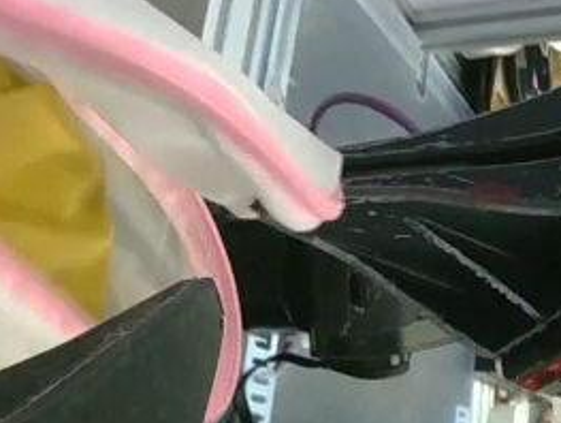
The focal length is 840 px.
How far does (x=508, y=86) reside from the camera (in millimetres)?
898

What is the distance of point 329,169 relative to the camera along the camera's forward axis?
20.0 centimetres

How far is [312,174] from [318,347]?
0.755 feet

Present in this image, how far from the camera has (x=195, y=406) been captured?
141 millimetres

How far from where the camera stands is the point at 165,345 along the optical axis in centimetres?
12.8

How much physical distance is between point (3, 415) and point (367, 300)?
309mm

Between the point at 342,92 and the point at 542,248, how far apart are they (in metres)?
0.438

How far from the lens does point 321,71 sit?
2.008 ft

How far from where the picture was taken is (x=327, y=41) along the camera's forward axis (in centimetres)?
62.0

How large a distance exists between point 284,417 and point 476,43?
39.4 centimetres

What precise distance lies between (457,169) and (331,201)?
0.110ft

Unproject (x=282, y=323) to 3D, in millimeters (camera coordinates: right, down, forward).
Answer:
(2, 58, 444)

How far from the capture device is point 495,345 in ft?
0.752

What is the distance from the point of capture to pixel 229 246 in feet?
1.501

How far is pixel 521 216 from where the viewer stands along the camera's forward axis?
203 mm

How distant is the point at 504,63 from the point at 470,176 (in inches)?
28.52

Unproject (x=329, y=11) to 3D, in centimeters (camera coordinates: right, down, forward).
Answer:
(3.7, -14.9, 62.4)

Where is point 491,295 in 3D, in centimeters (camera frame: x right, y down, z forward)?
(5.8, 2.3, 22.3)
